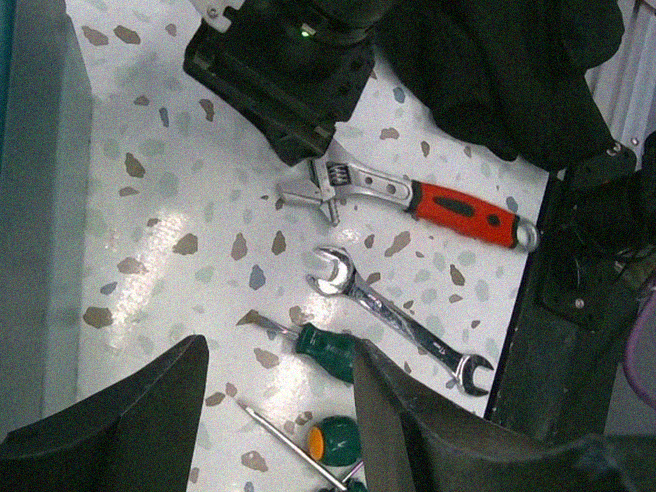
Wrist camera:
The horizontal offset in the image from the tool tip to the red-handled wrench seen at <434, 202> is twelve centimetres right.
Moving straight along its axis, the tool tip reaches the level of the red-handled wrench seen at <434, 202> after twenty-one centimetres.
